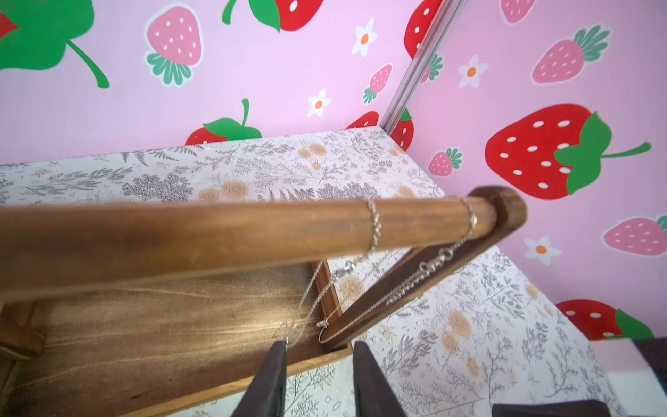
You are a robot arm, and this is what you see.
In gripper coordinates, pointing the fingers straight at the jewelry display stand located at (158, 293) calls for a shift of 18.5cm left and 10.0cm down.
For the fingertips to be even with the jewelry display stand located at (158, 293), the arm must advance 13.3cm.
